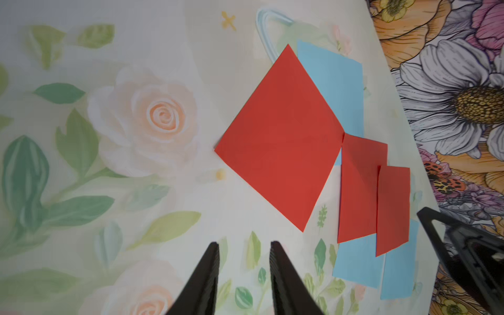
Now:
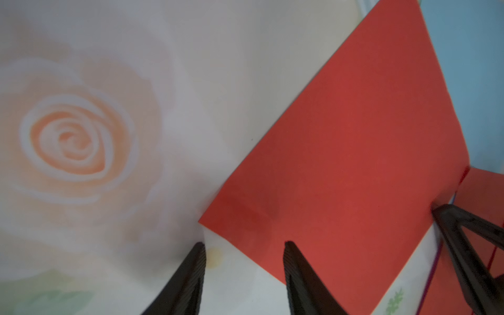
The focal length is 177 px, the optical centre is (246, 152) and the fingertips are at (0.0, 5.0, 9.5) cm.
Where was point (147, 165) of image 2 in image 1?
[191, 126]
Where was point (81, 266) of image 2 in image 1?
[166, 172]
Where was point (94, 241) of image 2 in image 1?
[171, 160]
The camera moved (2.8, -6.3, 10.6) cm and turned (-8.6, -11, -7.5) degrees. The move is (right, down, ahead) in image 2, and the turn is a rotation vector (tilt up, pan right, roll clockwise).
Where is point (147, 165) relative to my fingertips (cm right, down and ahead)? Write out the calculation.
In image 1: (191, 126)
Lens distortion: small
With the camera's turn undone = (191, 126) rotated by (8.6, 11, 7.5) degrees = (231, 95)
Shift in x = 231 - 147 = 84 px
Pixels from centre = 231 - 246 = -15 px
Depth = (focal length * move right - pixels from centre * move ahead) / shift = (177 * 2.8 - (-15) * 10.6) / 84 = (495.6 - (-159)) / 84 = 654.6 / 84 = 7.8 cm
Right of the camera = (x - centre x) * depth / focal length = (147 - 246) * 7.8 / 177 = -4.4 cm
Down from the camera = (y - centre y) * depth / focal length = (165 - 152) * 7.8 / 177 = 0.6 cm
From the fingertips = (right, down, depth) - fingertips = (-4.4, 0.6, 7.8) - (0.0, 5.0, 9.5) = (-4.4, -4.4, -1.7) cm
Is that point where the fingertips would close? no
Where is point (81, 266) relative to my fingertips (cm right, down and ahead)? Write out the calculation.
In image 1: (166, 172)
Lens distortion: small
With the camera's turn undone = (166, 172) rotated by (8.6, 11, 7.5) degrees = (204, 137)
Shift in y = 137 - 266 = -129 px
Pixels from centre = 137 - 152 = -15 px
Depth = (focal length * move down - pixels from centre * move ahead) / shift = (177 * (-6.3) - (-15) * 10.6) / (-129) = (-1115.1 - (-159)) / (-129) = -956.1 / (-129) = 7.4 cm
Right of the camera ~ -7.0 cm
Down from the camera ~ 4.5 cm
From the fingertips = (right, down, depth) - fingertips = (-7.0, 4.5, 7.4) - (0.0, 5.0, 9.5) = (-7.0, -0.5, -2.1) cm
Is that point where the fingertips would close? no
